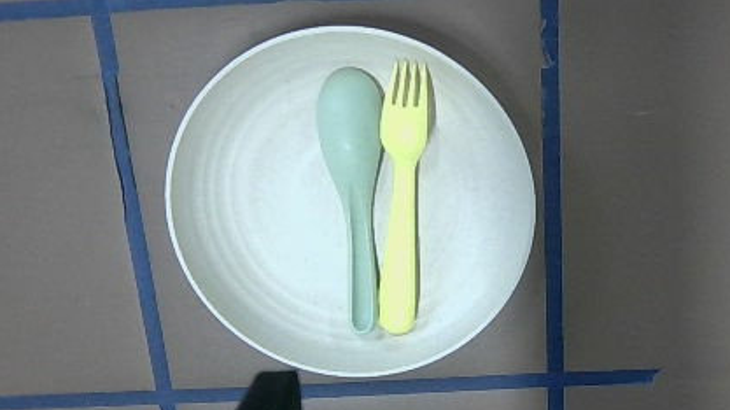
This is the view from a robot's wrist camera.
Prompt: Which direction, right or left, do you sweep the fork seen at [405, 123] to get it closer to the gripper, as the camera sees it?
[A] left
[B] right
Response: B

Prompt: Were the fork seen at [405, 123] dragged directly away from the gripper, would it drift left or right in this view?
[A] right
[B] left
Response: B

